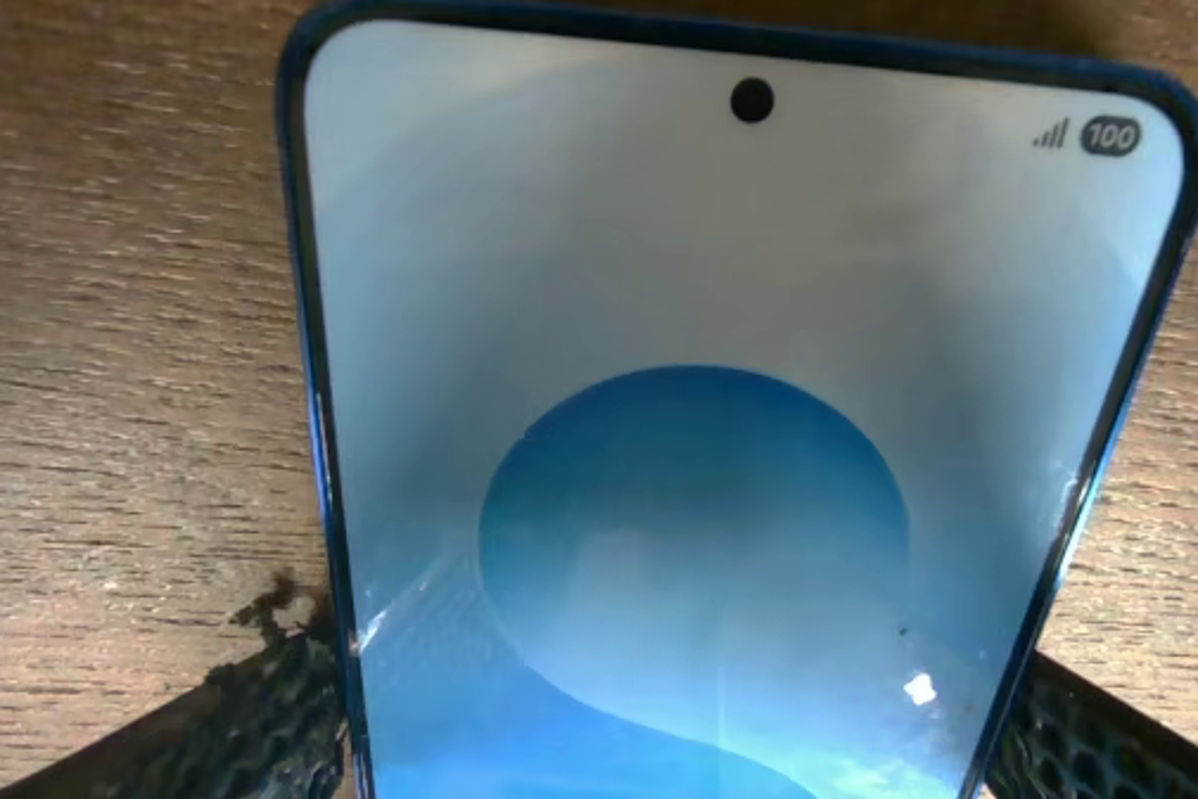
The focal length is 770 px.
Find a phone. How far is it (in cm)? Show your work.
Pixel: (736, 276)
Endpoints: (311, 414), (1120, 414)
Size in pixels = 1120 - 311 = 809 px
True size ~ 7.7 cm
Distance from the camera = focal length * true size / size in pixels = 770 * 7.7 / 809 = 7.3 cm
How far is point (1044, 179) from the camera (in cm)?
6.3
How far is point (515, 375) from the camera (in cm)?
7.2
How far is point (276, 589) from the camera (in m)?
0.09
